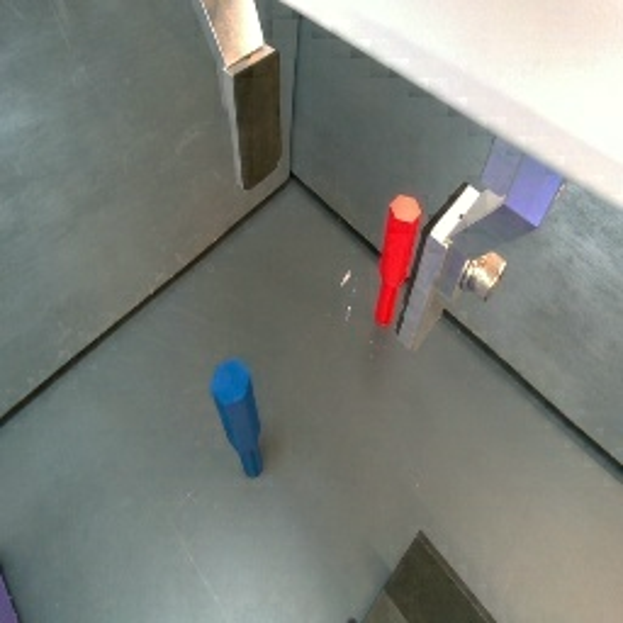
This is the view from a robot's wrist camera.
Q1. Which is at less depth: the surface at (137, 422) or the surface at (568, 142)?
A1. The surface at (568, 142).

Q2. What is the depth separation between the surface at (558, 599) and the surface at (483, 451), the farther of the two?
A2. About 46mm.

Q3. Depth reading at the surface at (225, 509)?
A3. About 278mm.

Q4. Can you tell how far the surface at (42, 368) is from the camera?
A4. About 317mm.

Q5. Quick check: how far is the surface at (512, 166) from the surface at (137, 422)?
A5. About 302mm.

Q6. Less than 70mm from the camera: is that where the surface at (512, 166) is? Answer yes or no.
A6. No.

